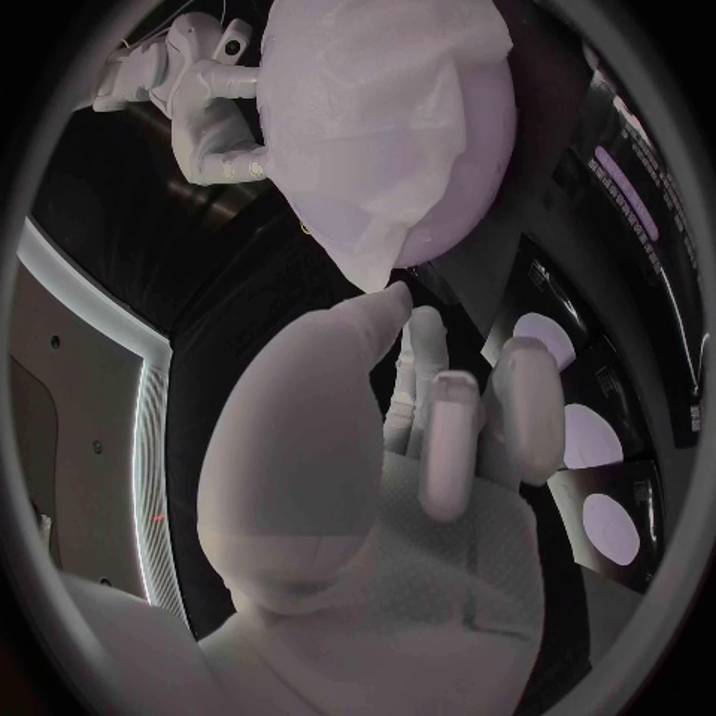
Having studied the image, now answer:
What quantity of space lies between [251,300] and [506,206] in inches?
36.91

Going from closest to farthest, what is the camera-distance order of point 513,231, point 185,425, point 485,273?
1. point 513,231
2. point 485,273
3. point 185,425

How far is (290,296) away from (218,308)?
49.8 cm

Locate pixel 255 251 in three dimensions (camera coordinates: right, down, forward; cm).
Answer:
(-55.3, -46.0, 93.8)

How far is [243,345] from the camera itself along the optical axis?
76.2 cm

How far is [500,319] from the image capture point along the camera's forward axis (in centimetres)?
20.2

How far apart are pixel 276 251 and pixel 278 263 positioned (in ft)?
0.258

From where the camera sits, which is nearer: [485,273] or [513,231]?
[513,231]

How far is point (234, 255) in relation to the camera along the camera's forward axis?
3.169ft

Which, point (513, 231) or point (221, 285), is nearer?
point (513, 231)

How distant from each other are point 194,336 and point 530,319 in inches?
53.27

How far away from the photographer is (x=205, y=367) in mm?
815

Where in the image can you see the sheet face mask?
(373, 121)

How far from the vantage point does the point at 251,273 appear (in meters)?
0.888

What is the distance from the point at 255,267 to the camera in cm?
89.1

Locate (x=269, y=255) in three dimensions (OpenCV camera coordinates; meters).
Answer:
(-0.441, -0.404, 0.882)

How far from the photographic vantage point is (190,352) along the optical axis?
90.3 cm

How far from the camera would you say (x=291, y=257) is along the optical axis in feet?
2.707
